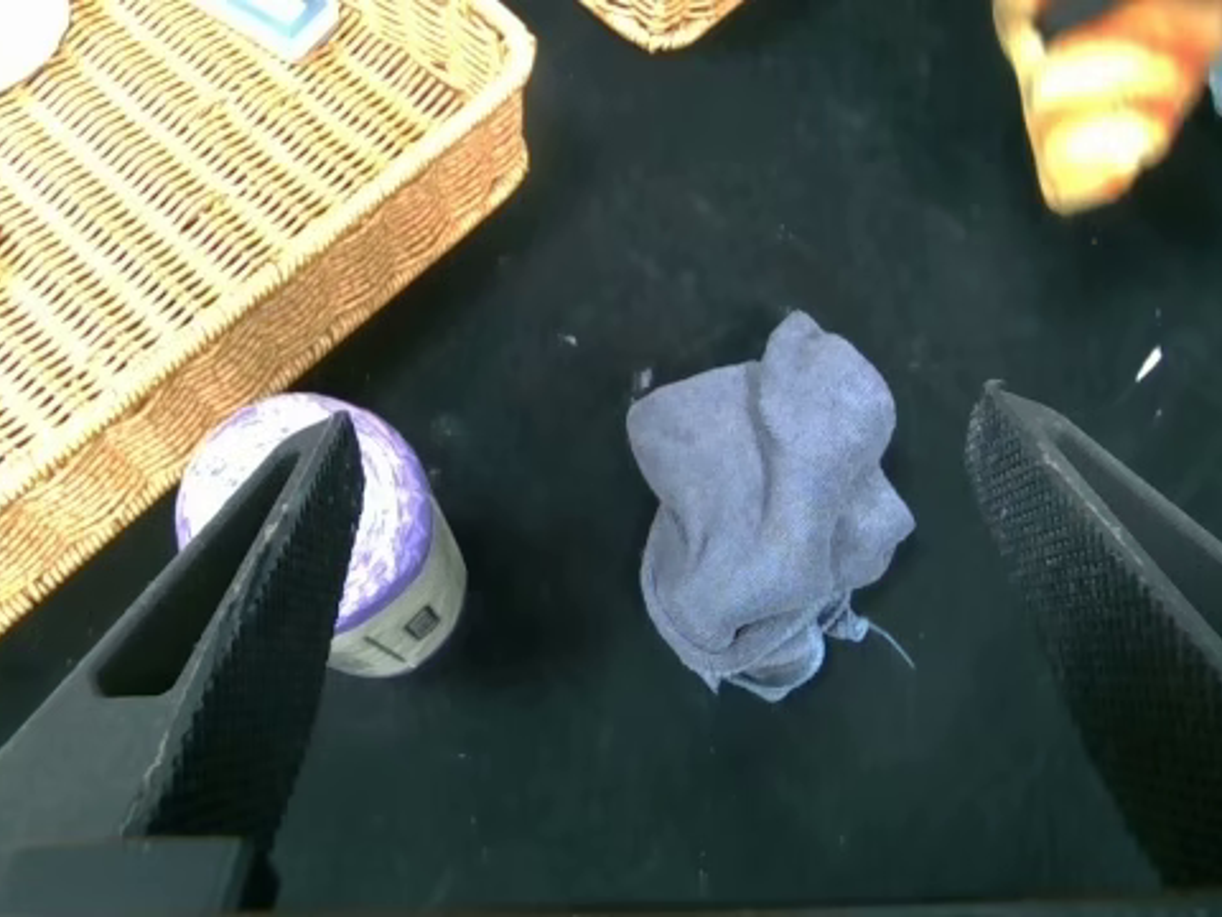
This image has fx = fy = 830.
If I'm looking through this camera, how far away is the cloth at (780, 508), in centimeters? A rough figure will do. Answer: 26 cm
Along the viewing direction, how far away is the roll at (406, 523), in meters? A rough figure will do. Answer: 0.20 m
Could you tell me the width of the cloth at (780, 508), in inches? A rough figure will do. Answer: 4 in
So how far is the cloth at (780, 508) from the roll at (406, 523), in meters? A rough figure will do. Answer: 0.12 m
